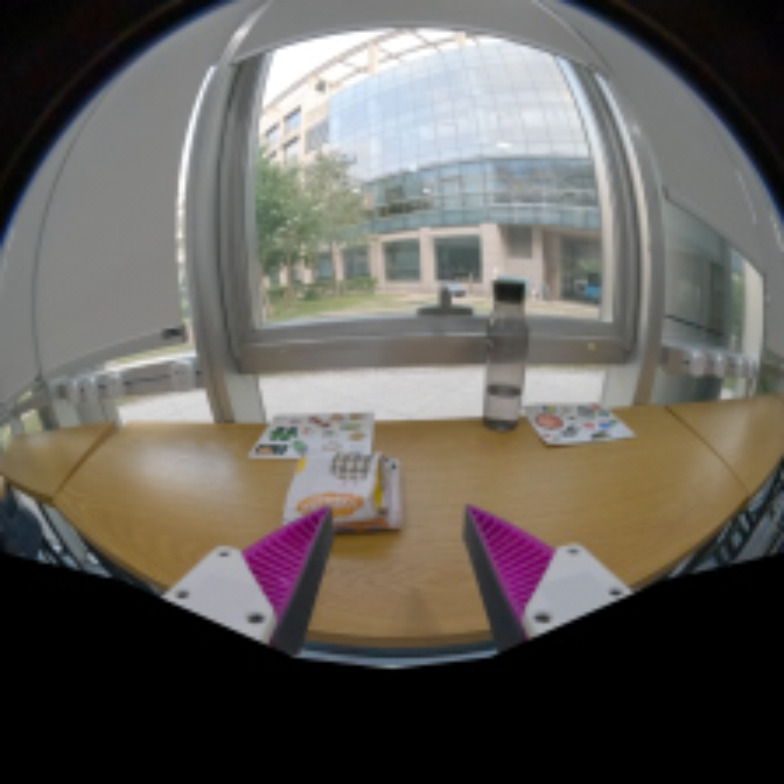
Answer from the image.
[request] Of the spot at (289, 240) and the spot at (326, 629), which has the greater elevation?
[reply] spot at (289, 240)
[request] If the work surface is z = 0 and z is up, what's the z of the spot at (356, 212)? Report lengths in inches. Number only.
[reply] 15.6
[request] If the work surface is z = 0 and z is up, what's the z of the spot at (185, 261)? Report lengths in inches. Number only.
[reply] 14.0
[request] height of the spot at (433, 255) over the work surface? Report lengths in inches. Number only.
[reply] 11.7
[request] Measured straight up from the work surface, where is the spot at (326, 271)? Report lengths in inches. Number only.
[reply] 11.0
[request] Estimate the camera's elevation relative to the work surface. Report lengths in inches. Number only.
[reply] 11.0
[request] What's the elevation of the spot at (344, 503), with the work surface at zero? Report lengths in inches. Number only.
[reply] 1.7
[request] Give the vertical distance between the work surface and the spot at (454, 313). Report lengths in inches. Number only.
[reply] 7.1
